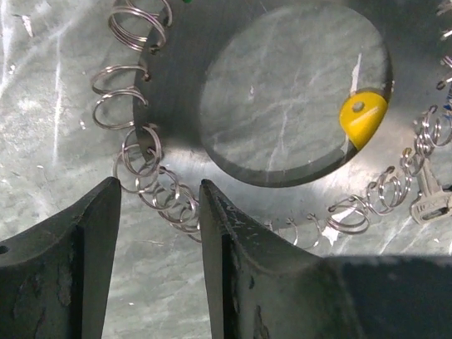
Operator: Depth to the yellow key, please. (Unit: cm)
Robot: 16.7 centimeters from the camera.
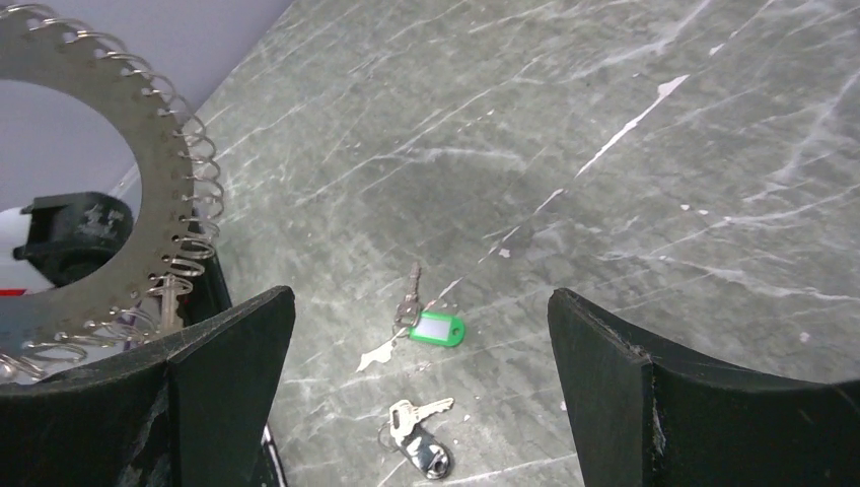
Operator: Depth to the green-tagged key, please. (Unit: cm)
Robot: 33.0 centimeters from the camera.
